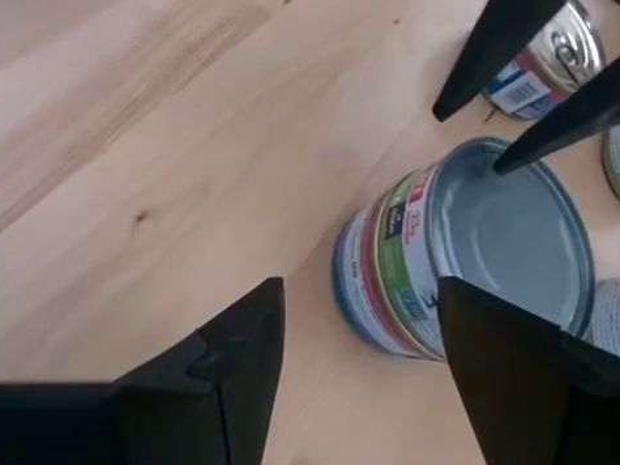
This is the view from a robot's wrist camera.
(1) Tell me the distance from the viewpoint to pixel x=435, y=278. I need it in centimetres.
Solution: Around 14.4 cm.
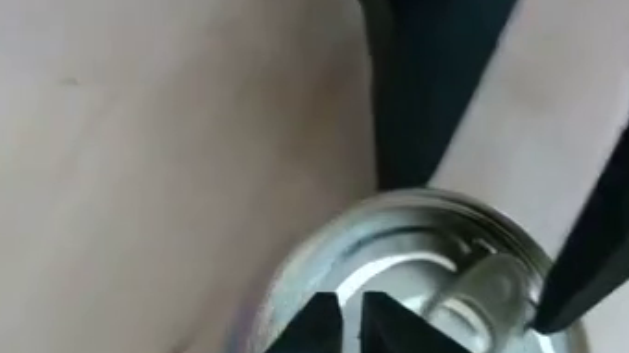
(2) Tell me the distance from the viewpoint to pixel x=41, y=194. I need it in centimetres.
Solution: Around 14.5 cm.
